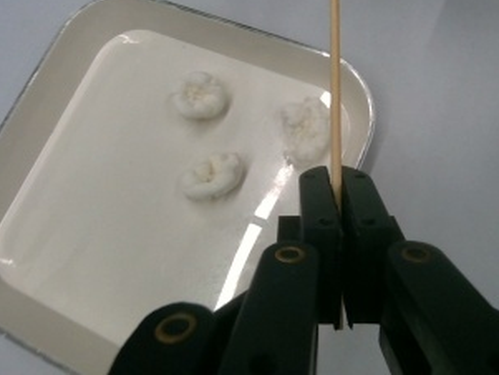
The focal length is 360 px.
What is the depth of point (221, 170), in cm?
14.6
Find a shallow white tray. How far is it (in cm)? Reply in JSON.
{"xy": [82, 244], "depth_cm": 15.6}
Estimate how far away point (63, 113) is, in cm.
17.1
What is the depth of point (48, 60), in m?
0.161
